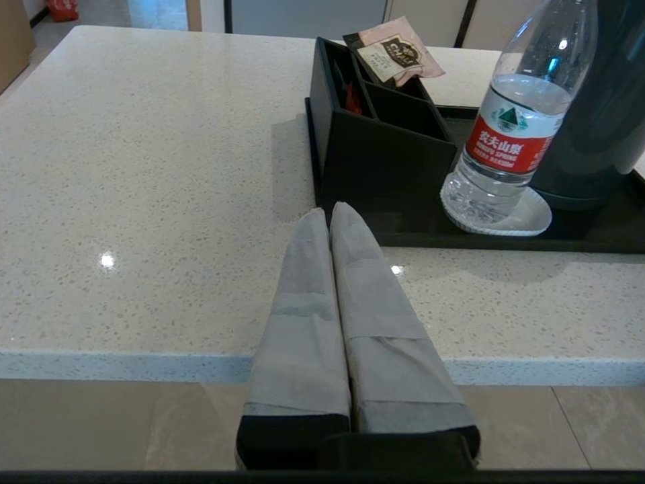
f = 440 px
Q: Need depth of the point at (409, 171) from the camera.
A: Around 39.6 centimeters.
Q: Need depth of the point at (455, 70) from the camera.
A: Around 69.5 centimeters.
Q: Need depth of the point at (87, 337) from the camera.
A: Around 29.1 centimeters.
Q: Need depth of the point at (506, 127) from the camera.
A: Around 34.9 centimeters.
